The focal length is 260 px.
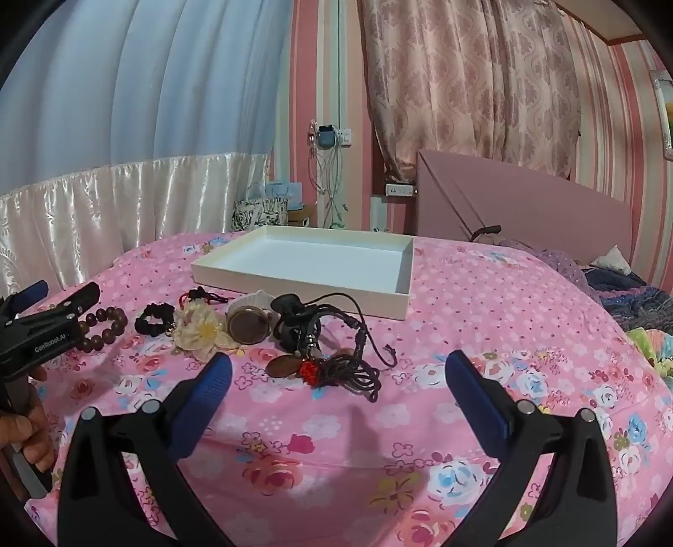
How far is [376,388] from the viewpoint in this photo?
0.193 meters

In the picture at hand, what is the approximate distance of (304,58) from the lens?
3.377ft

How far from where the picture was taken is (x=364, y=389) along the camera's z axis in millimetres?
195

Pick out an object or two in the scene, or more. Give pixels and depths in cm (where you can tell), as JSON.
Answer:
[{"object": "shallow white rectangular tray", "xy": [294, 277]}, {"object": "pale strap", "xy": [248, 326], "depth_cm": 24.8}, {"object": "cream fabric flower", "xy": [202, 330], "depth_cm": 22.9}]

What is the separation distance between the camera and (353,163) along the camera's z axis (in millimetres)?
1261

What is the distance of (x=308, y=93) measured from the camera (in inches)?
44.15

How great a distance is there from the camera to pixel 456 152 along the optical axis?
1159mm

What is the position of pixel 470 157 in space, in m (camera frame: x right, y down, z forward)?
(0.696, -0.619, 1.118)

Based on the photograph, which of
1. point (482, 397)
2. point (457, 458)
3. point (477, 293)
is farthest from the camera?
point (477, 293)

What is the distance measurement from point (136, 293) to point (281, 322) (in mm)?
293

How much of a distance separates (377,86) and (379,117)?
0.548 feet

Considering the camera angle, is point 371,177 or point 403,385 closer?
point 403,385

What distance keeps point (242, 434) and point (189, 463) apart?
0.048 meters

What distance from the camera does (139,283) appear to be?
359 mm

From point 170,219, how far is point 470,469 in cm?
88.2

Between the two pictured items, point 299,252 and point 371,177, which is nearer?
point 299,252

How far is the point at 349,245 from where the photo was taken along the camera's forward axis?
514 millimetres

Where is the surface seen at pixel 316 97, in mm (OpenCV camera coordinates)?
(-105, -944, 1129)
